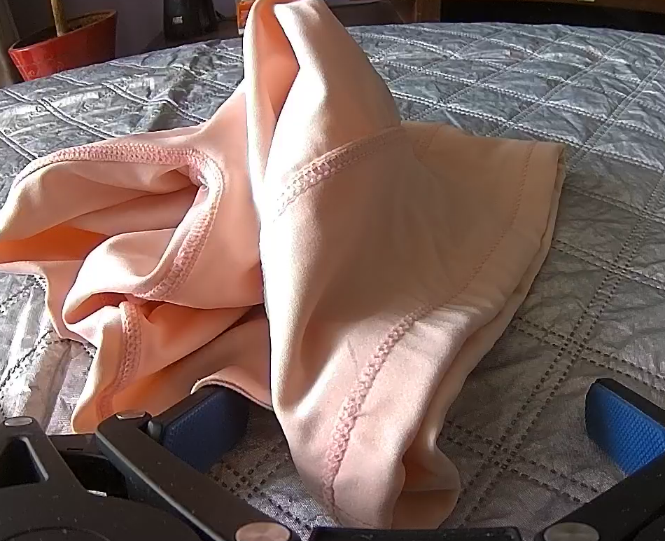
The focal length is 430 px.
What is the distance between the surface at (194, 281) and the surface at (46, 428), measured point to point, in inches? Use a full sentence.
The distance separating the surface at (194, 281) and the surface at (46, 428) is roughly 3.2 inches.
So how far away from us is the surface at (639, 346) in this picture, in inches? Use a full sentence.
From the lens, the surface at (639, 346) is about 5.0 inches away.
From the camera, how far is the surface at (544, 71), in inches? Use a full sentence.
The depth at the surface at (544, 71) is 11.8 inches.
What depth would a depth sensor at the camera report for the surface at (582, 446), in inches? Use a full sentence.
Along the camera's viewing axis, the surface at (582, 446) is 4.3 inches out.
How far does the camera sit from the surface at (46, 428), in inches? Use a full sentence.
In this image, the depth of the surface at (46, 428) is roughly 5.2 inches.
